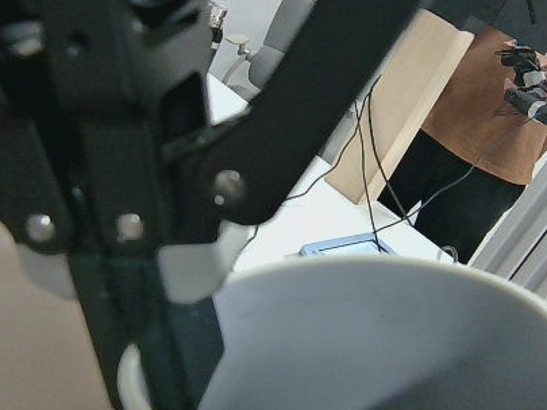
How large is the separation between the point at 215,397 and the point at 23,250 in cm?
6.0

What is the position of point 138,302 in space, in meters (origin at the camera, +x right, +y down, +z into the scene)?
(-0.025, 0.018, 0.119)

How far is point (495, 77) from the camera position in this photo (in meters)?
1.424

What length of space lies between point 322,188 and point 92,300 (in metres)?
1.150

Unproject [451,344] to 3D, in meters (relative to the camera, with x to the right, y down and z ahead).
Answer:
(0.043, 0.034, 0.152)

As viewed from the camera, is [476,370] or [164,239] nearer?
[164,239]

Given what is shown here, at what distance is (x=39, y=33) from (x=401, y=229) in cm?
118.2

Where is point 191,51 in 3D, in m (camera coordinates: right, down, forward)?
(-0.015, -0.028, 0.112)

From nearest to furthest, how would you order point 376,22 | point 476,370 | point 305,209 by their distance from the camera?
1. point 376,22
2. point 476,370
3. point 305,209

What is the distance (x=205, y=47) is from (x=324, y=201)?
1.103 m

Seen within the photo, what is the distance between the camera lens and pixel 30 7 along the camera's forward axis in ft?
0.340

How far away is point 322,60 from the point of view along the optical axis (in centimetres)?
9.0

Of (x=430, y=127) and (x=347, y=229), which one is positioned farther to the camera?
(x=430, y=127)

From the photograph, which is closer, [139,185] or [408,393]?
[139,185]

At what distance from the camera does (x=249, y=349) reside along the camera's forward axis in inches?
6.29

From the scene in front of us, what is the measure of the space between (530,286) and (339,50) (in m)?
0.447

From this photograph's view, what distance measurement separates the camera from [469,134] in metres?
1.476

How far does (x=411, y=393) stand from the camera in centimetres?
16.3

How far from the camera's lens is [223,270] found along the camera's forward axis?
0.382ft

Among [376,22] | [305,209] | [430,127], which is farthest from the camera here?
[430,127]

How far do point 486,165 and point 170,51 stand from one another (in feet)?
4.825

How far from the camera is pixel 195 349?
0.428 ft

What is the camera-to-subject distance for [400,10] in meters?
0.084
